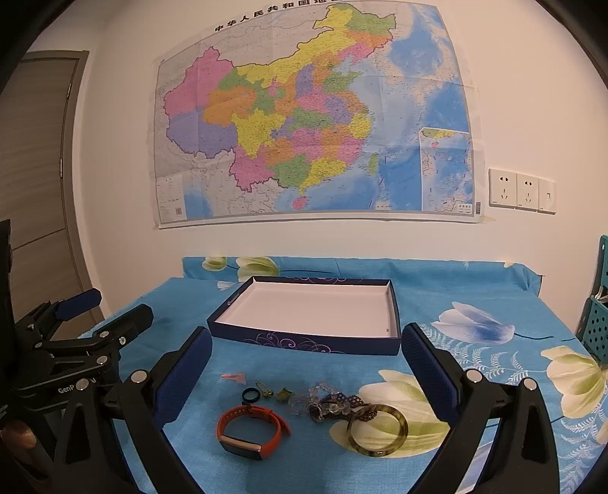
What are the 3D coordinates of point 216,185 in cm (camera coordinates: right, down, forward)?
(-24.1, -20.9, 57.1)

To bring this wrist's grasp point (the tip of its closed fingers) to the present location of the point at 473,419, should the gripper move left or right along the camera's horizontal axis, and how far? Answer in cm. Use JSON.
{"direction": "right", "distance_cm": 4.7}

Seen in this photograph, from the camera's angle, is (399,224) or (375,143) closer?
(375,143)

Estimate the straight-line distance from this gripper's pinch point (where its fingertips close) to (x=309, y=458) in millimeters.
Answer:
150

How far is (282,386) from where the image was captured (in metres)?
0.256

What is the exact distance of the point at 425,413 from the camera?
18.7 centimetres

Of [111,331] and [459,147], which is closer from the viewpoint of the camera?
[111,331]

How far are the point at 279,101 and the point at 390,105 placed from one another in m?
0.255

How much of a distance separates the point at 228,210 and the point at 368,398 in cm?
53.9

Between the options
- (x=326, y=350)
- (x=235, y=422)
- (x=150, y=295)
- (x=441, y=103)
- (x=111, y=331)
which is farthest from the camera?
(x=150, y=295)

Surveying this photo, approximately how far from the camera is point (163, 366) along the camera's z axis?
2.71 inches

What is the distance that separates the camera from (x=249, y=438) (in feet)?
0.602

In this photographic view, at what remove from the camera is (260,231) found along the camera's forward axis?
1.907ft

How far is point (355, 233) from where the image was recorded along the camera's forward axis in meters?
0.521

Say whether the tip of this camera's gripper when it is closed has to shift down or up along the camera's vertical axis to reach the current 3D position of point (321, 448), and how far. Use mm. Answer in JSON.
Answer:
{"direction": "down", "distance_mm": 142}

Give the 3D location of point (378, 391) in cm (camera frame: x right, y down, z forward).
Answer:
(8.5, 15.0, 23.3)

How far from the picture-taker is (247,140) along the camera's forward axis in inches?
19.97

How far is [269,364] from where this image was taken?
0.295 metres

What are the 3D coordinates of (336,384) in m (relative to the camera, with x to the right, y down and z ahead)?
(0.038, 0.147, 0.253)

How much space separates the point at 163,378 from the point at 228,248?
590mm

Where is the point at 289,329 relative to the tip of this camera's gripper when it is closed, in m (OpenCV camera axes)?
(-0.027, 0.072, 0.241)

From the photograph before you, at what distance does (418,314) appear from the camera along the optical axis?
14.54 inches

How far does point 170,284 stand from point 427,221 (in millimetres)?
669

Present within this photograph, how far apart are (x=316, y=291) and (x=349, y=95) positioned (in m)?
0.440

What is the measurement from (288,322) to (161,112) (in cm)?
75.4

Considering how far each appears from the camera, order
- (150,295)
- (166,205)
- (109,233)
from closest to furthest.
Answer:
(150,295) < (166,205) < (109,233)

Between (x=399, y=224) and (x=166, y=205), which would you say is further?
(x=166, y=205)
